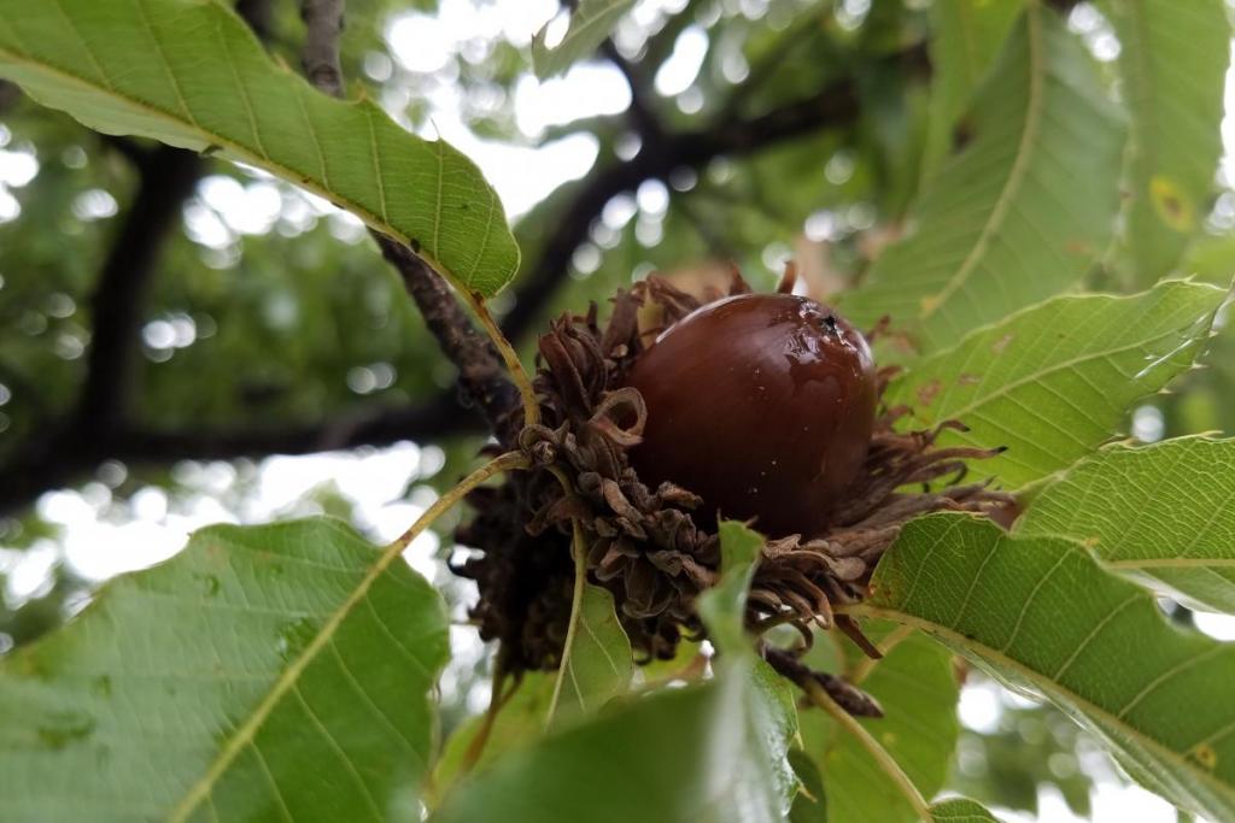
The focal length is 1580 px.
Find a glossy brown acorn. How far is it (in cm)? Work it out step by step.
Pixel: (758, 410)
Opposite edges: (626, 380), (871, 427)
Size in the image = sqrt((871 - 626)**2 + (427 - 380)**2) = 249 px
Actual size ~ 2.0 cm
Distance = focal length * actual size / size in the image = 1580 * 2.0 / 249 = 12.7 cm
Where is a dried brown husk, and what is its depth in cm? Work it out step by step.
Pixel: (662, 515)
Opposite edges: (469, 500), (1004, 505)
Size in the image = sqrt((1004 - 469)**2 + (505 - 500)**2) = 535 px
Actual size ~ 4.4 cm
Distance = focal length * actual size / size in the image = 1580 * 4.4 / 535 = 13.0 cm
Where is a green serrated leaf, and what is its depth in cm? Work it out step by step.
Pixel: (1008, 195)
Opposite edges: (919, 346), (1089, 57)
Size in the image = sqrt((1089 - 919)**2 + (346 - 57)**2) = 335 px
Actual size ~ 4.0 cm
Distance = focal length * actual size / size in the image = 1580 * 4.0 / 335 = 18.9 cm
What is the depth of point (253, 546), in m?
0.116
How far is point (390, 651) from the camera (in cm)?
11.5
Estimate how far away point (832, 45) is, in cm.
28.0
